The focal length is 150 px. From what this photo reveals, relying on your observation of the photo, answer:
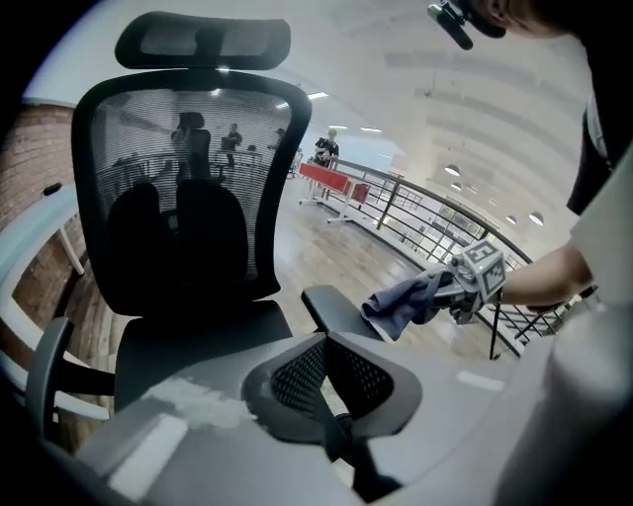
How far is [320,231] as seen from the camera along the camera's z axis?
2002 mm

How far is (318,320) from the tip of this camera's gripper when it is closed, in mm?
141

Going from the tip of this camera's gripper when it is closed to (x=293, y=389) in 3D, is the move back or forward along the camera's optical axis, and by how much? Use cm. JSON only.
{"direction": "back", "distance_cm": 4.3}

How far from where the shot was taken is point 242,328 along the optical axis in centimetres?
34.7

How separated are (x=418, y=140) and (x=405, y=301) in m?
5.589

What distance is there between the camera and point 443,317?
1.255 m

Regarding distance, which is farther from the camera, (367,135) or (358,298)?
(367,135)

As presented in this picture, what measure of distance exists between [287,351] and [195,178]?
318mm

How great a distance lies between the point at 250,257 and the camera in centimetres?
33.2

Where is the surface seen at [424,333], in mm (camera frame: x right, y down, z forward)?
(886, 657, 1058)

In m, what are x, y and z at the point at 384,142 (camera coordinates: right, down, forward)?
(1.796, -3.327, 3.502)

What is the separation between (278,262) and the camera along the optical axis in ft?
4.278

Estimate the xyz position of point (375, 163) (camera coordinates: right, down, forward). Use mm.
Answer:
(1529, -2707, 3736)

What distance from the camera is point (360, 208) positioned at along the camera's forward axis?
2.589 metres

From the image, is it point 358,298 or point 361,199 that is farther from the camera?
point 361,199

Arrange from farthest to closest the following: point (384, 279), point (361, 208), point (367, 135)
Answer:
1. point (367, 135)
2. point (361, 208)
3. point (384, 279)

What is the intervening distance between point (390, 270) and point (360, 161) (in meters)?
3.837

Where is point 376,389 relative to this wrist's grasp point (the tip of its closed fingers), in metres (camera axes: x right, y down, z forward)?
(0.020, 0.015, -0.051)

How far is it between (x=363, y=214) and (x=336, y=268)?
155.1cm

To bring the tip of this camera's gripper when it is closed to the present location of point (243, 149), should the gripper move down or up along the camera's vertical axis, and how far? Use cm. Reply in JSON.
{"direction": "up", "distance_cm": 26.4}

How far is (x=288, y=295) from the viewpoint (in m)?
1.041

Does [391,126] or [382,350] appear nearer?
[382,350]

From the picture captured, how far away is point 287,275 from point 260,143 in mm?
1044

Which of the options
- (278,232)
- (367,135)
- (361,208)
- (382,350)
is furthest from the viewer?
(367,135)

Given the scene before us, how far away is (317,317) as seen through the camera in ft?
0.800

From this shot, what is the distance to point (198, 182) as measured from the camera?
21.1 centimetres

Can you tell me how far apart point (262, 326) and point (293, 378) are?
356mm
